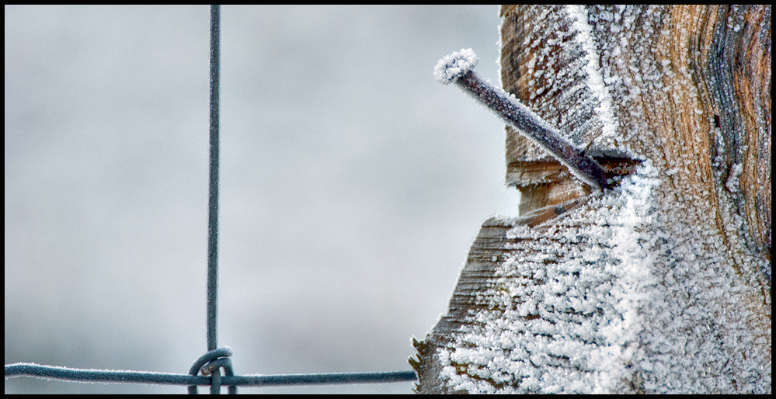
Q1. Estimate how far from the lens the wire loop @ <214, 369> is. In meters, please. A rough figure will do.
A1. Its depth is about 0.14 m.

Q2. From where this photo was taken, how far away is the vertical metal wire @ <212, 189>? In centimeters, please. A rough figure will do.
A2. The camera is 14 cm from the vertical metal wire @ <212, 189>.

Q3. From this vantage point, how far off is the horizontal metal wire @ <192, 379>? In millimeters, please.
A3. 133 mm or so.

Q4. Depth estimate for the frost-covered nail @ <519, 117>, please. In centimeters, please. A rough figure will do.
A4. Roughly 10 cm from the viewpoint.

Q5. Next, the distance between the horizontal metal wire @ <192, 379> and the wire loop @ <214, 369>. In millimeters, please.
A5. About 6 mm.

